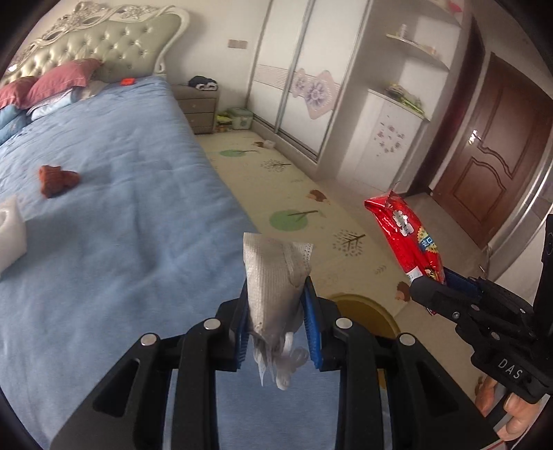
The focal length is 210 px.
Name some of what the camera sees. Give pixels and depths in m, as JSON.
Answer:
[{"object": "grey-white face mask", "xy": [272, 277], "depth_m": 0.098}, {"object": "yellow round container", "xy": [363, 312], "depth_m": 0.510}, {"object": "candy wrapper", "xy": [408, 238], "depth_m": 0.126}]

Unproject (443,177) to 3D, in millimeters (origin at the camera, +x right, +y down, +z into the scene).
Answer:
(1822, -597, 1767)

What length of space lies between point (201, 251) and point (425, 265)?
0.186 metres

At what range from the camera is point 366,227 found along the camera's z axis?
46.91 inches

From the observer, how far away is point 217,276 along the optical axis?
17.4 cm

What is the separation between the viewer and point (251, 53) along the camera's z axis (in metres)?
1.533

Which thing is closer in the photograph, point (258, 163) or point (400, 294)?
point (400, 294)

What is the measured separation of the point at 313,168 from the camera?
1406mm

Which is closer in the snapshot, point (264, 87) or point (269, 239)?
point (269, 239)

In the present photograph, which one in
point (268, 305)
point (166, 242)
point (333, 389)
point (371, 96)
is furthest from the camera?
point (371, 96)

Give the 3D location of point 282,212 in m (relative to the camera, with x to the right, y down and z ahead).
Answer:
(0.025, -0.103, 1.099)

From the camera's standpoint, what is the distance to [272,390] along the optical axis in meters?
0.114

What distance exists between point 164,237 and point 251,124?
2.004 m

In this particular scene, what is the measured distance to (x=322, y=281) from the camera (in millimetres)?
839

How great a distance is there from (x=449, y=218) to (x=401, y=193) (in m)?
0.819

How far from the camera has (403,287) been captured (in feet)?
3.005

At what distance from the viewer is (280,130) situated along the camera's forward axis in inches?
64.96

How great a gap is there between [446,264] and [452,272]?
1503mm
